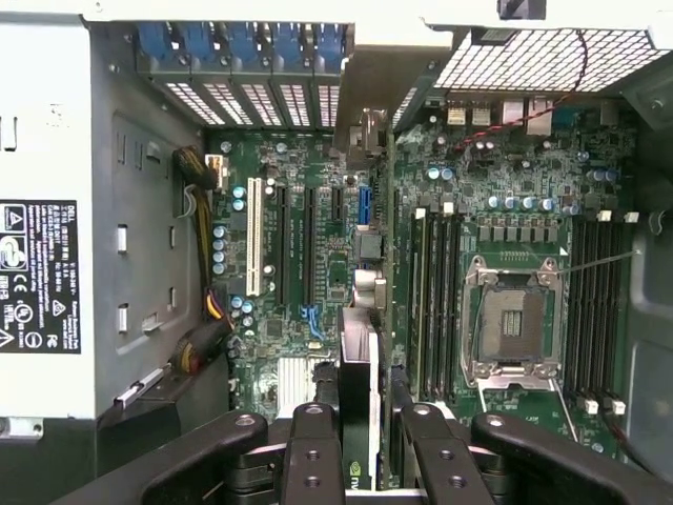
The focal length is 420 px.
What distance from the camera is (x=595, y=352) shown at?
12.32 inches

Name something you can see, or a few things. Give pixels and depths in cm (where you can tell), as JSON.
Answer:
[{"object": "memory sticks", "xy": [436, 305], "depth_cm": 31.2}, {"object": "green motherboard", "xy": [317, 274], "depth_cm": 31.4}, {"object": "empty processor socket", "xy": [512, 321], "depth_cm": 31.5}, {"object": "graphics card", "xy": [363, 317]}, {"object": "blue slot clips", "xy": [243, 43], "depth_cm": 18.7}]

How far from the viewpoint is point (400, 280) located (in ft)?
1.026

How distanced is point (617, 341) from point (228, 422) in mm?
327

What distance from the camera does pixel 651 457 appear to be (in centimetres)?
29.3

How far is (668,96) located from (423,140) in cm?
14.6

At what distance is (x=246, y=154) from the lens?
30.8 centimetres

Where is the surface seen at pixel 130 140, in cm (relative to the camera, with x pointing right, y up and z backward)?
(-9.9, 5.7, -20.0)

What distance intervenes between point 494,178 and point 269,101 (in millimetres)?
175

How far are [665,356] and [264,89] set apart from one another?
1.042 ft

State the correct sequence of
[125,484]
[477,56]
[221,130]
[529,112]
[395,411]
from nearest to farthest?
[125,484] → [395,411] → [477,56] → [529,112] → [221,130]

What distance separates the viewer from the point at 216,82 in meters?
0.214

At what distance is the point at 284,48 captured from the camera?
190 mm

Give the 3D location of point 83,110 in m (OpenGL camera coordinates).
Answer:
(-0.102, 0.060, -0.167)

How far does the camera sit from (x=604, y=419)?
1.016 feet

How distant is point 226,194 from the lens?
308mm

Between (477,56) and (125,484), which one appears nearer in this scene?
(125,484)

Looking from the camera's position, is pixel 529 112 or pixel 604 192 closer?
pixel 529 112
